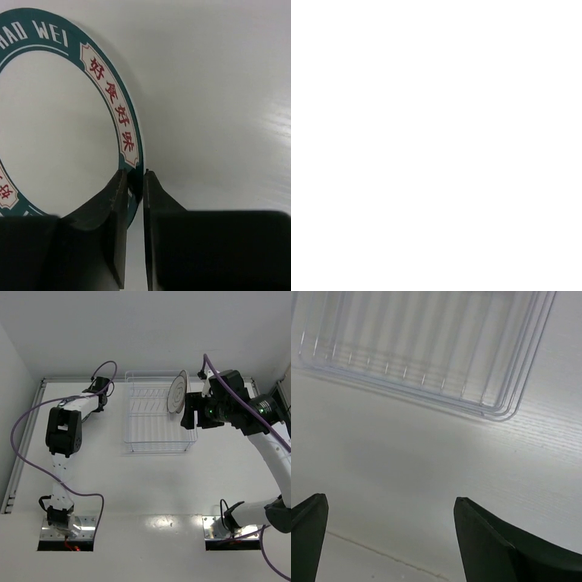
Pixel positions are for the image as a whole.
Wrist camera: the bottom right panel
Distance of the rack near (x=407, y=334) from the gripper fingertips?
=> 37.9 cm
